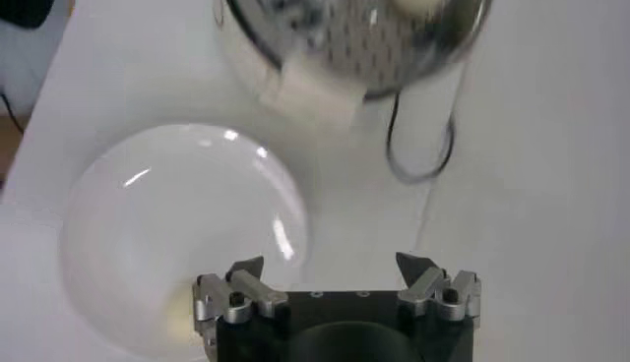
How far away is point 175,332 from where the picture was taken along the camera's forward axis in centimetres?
43.7

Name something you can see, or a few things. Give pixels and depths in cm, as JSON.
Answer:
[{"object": "plate", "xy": [149, 247], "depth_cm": 42.8}, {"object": "steamer", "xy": [345, 39], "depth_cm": 36.8}]

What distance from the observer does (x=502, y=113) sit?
638mm

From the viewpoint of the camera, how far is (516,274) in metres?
0.656

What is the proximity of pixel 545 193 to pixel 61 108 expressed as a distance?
0.857 m

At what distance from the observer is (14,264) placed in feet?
1.250

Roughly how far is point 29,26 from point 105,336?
0.785 meters

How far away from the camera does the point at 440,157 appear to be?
1.938ft

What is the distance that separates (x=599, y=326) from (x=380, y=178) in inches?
26.36

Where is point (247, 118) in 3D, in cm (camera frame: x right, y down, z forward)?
(-10.3, -10.0, 47.5)

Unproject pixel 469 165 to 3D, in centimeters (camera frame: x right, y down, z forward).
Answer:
(28.6, -4.0, 61.2)

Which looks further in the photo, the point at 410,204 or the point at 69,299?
the point at 410,204

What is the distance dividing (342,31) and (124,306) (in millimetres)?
435

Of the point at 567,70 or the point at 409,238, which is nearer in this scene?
the point at 409,238

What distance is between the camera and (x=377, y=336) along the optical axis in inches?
5.06

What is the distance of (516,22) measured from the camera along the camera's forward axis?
64.6 cm

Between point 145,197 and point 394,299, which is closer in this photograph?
point 394,299

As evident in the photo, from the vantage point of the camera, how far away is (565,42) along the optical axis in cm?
69.8
